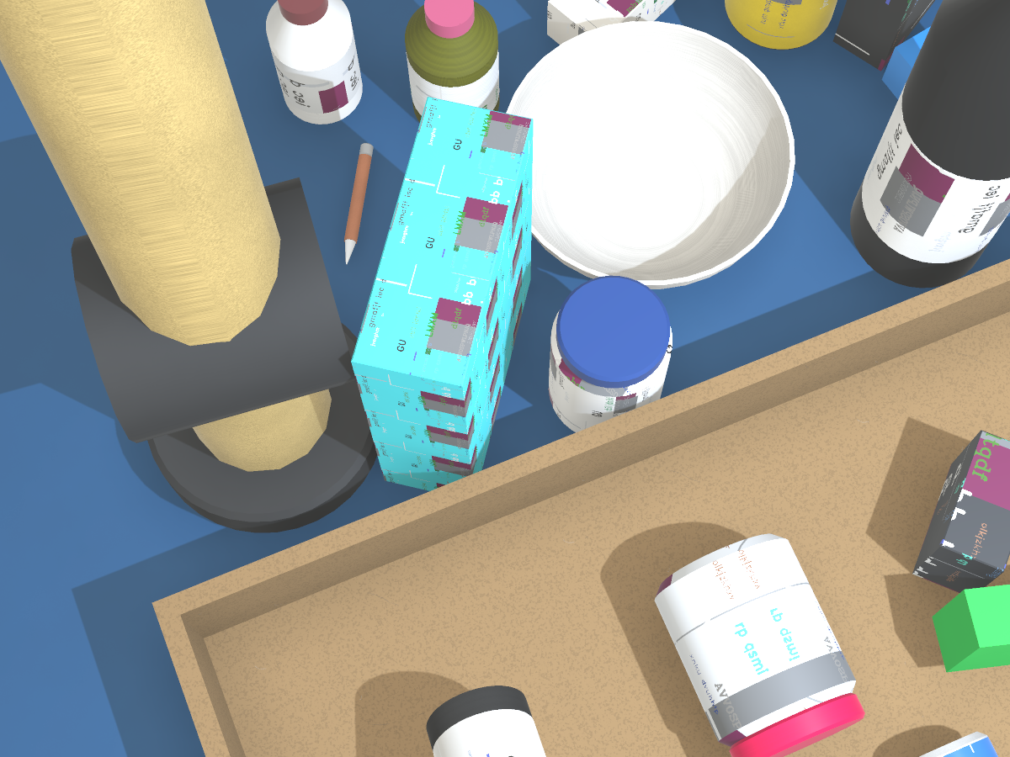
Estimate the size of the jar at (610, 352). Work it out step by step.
Physical size ~ 8.6 cm
Endpoints: (610, 276), (610, 418)
Apparent size = 418 - 276 = 142 px
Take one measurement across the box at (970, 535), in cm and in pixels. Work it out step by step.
Physical size ~ 9.9 cm
Endpoints: (951, 590), (1005, 439)
Apparent size = sqrt((1005 - 951)**2 + (590 - 439)**2) = 160 px
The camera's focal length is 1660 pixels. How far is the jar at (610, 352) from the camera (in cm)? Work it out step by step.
Depth = focal length * physical size / apparent size = 1660 * 8.6 / 142 = 100.5 cm
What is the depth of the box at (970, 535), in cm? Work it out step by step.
Depth = focal length * physical size / apparent size = 1660 * 9.9 / 160 = 102.7 cm
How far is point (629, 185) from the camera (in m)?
1.085
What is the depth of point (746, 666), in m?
0.901
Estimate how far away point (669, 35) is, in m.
1.060
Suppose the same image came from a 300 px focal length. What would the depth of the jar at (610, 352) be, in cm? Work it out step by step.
Depth = focal length * physical size / apparent size = 300 * 8.6 / 142 = 18.2 cm
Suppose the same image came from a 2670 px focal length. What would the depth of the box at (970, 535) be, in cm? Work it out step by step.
Depth = focal length * physical size / apparent size = 2670 * 9.9 / 160 = 165.2 cm
